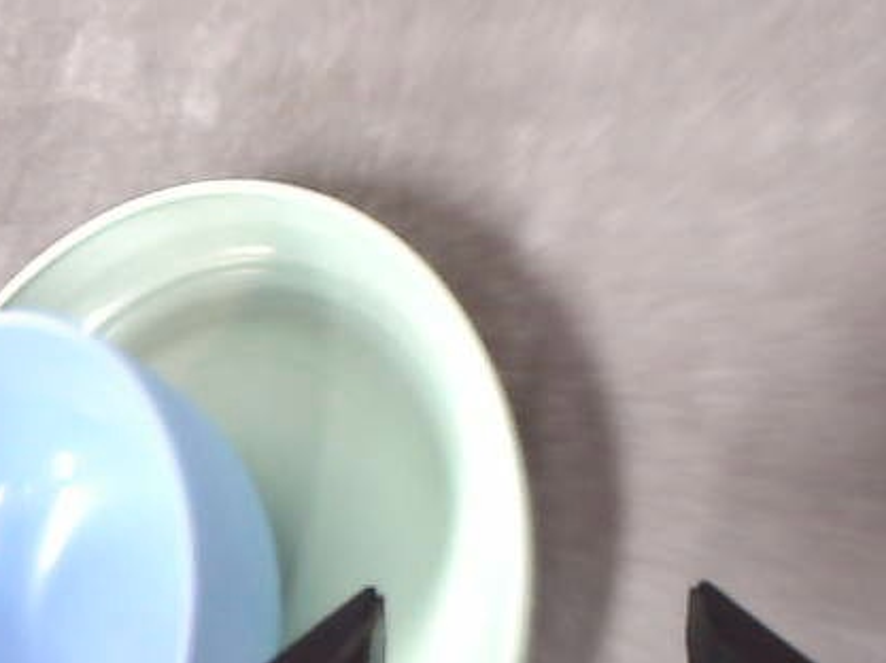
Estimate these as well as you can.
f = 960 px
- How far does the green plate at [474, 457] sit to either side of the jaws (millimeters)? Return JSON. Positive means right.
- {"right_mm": -13}
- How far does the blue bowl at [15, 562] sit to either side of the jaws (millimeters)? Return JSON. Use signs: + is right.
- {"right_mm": -133}
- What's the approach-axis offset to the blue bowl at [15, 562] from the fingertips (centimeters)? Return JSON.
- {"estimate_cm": 11.0}
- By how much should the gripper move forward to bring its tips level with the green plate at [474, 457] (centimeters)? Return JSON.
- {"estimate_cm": 8.4}
